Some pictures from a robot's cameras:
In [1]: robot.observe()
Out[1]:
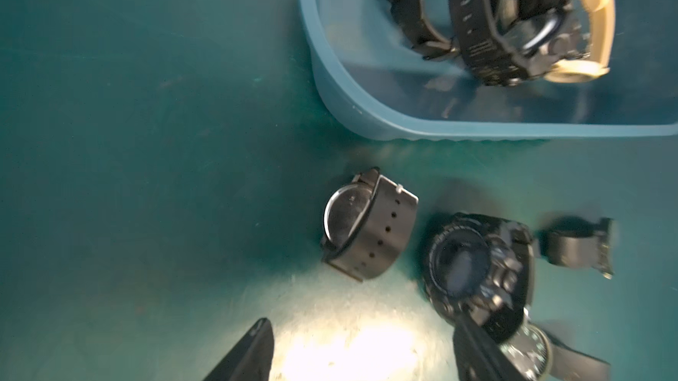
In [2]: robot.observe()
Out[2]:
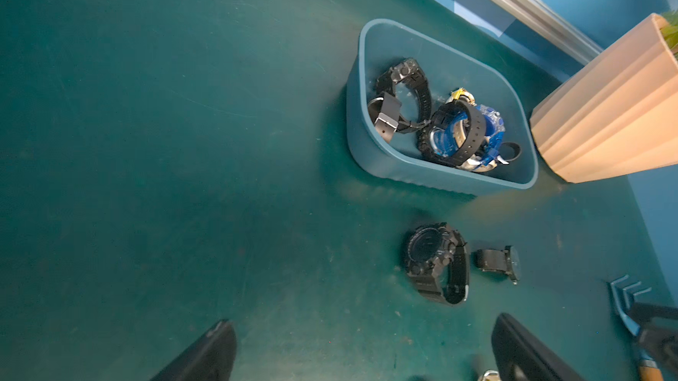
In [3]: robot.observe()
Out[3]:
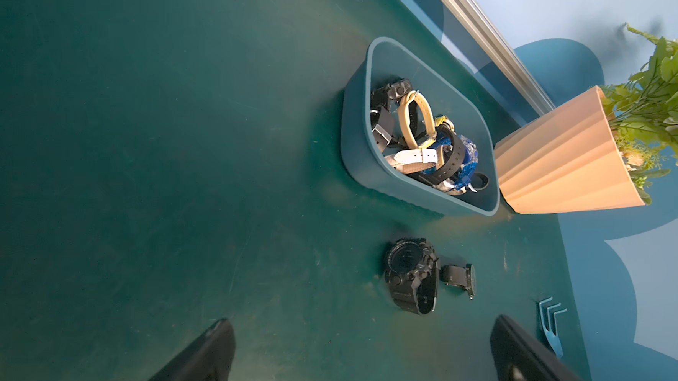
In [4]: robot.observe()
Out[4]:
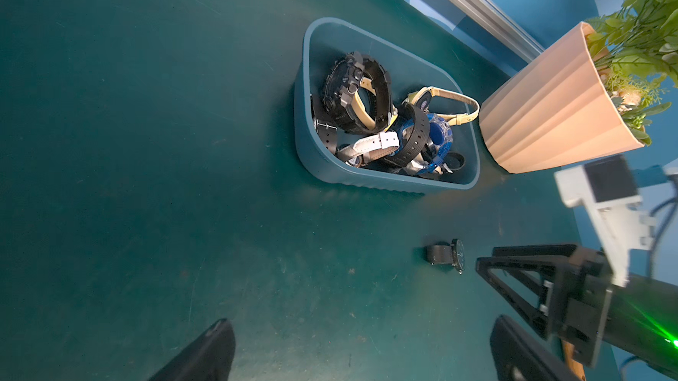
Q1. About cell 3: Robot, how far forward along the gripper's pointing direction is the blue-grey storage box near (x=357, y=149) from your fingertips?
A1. About 6.6 in.

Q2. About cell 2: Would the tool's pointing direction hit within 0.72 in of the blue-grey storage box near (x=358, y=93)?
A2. no

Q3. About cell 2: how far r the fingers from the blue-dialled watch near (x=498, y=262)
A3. approx 9.9 in

